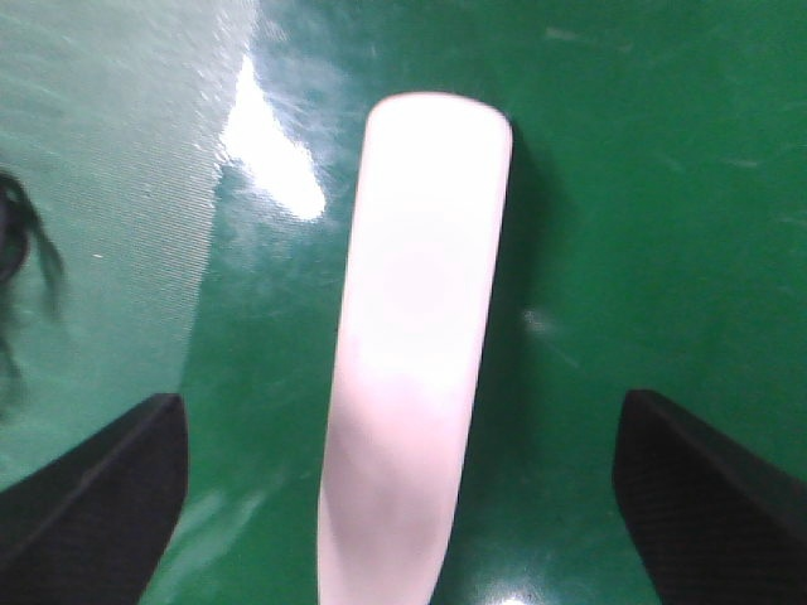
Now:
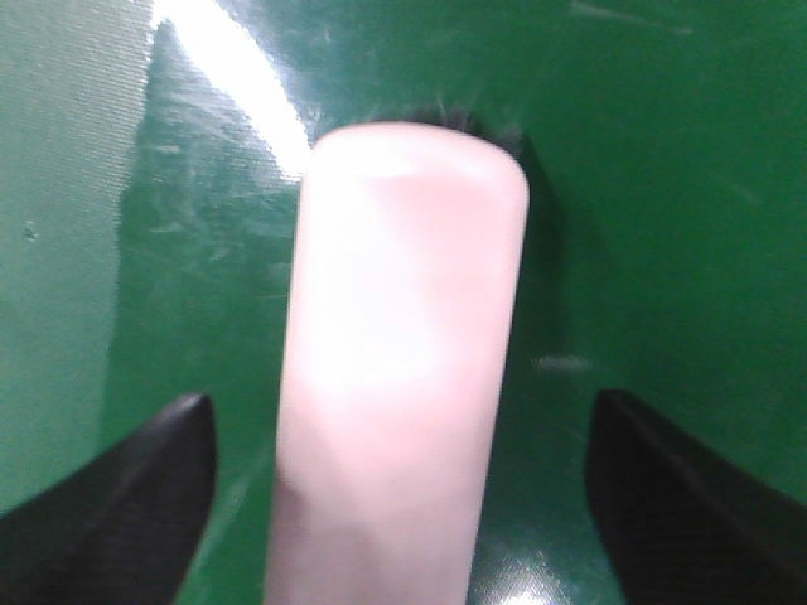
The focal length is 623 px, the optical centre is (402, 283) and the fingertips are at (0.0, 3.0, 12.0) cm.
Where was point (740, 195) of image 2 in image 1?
[670, 166]
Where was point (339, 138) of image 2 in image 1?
[389, 103]
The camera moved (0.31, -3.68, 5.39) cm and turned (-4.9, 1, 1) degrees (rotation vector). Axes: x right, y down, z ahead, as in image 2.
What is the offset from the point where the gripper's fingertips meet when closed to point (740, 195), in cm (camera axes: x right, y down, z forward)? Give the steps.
Match in image 1: (670, 166)
Lens distortion: small
Without the rotation = (670, 166) rotated by (4.9, -1, -1) degrees = (660, 106)
Disparity in y = 106 - 195 = -89 px
Pixels from centre = 106 - 283 = -177 px
Depth = (focal length * move down - pixels from centre * move ahead) / disparity = (623 * (-3.68) - (-177) * 5.39) / (-89) = (-2292.64 - (-954.03)) / (-89) = -1338.61 / (-89) = 15.0 cm
Right of the camera = (x - centre x) * depth / focal length = (740 - 402) * 15.0 / 623 = 8.1 cm
Down from the camera = (y - centre y) * depth / focal length = (195 - 283) * 15.0 / 623 = -2.1 cm
From the fingertips = (right, down, depth) - fingertips = (8.1, -2.1, 15.0) - (0.0, 3.0, 12.0) = (8.1, -5.1, 3.0) cm
Between the fingers? no
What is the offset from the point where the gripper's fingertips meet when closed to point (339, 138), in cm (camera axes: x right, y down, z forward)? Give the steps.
Match in image 1: (389, 103)
Lens distortion: small
Without the rotation = (389, 103) rotated by (4.9, -1, -1) degrees = (374, 44)
Disparity in y = 44 - 138 = -94 px
Pixels from centre = 44 - 283 = -239 px
Depth = (focal length * move down - pixels from centre * move ahead) / disparity = (623 * (-3.68) - (-239) * 5.39) / (-94) = (-2292.64 - (-1288.21)) / (-94) = -1004.43 / (-94) = 10.7 cm
Right of the camera = (x - centre x) * depth / focal length = (339 - 402) * 10.7 / 623 = -1.1 cm
Down from the camera = (y - centre y) * depth / focal length = (138 - 283) * 10.7 / 623 = -2.5 cm
From the fingertips = (right, down, depth) - fingertips = (-1.1, -2.5, 10.7) - (0.0, 3.0, 12.0) = (-1.1, -5.5, -1.3) cm
Between the fingers? no
